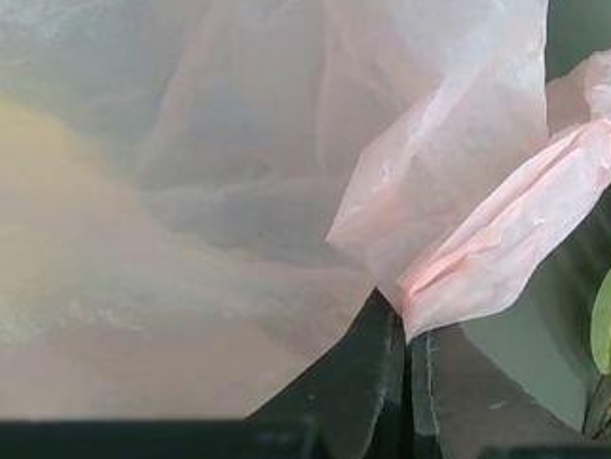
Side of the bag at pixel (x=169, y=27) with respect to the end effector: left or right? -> Left.
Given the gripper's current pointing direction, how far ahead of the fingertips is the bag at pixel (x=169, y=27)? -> 148 millimeters.
